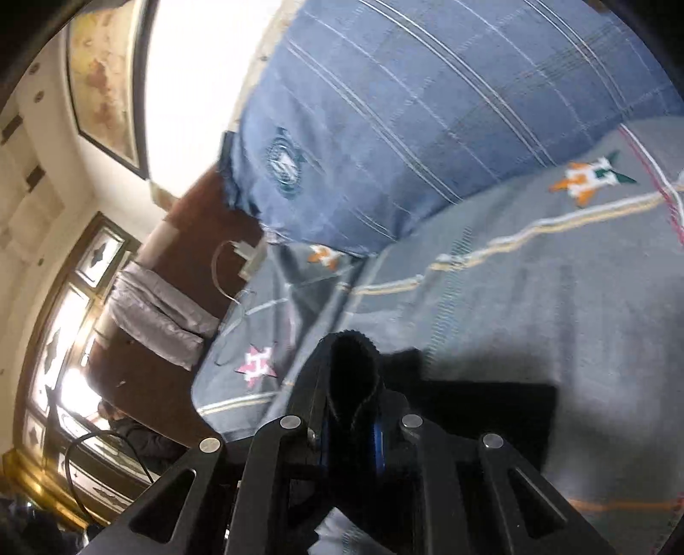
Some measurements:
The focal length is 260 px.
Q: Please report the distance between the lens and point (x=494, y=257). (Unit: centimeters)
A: 21.1 cm.
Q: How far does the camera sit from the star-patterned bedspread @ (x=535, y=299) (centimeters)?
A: 15.3 cm.
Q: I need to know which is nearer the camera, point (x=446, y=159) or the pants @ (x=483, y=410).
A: The pants @ (x=483, y=410).
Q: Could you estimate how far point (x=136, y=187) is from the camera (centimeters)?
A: 123.4 cm.
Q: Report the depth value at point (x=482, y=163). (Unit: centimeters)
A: 27.5 cm.
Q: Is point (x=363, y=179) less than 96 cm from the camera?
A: Yes.
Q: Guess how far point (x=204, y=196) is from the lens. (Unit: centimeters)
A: 68.9 cm.
